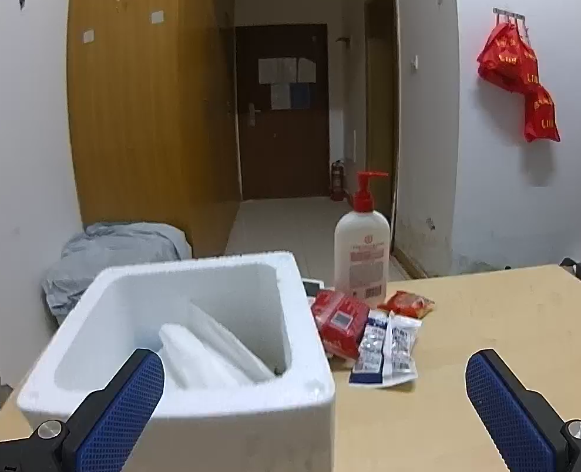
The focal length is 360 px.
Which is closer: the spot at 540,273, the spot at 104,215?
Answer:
The spot at 540,273 is nearer the lens.
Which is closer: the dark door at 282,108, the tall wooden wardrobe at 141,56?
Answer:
The tall wooden wardrobe is nearer the lens.
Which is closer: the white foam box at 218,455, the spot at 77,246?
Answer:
The white foam box at 218,455 is nearer the lens.
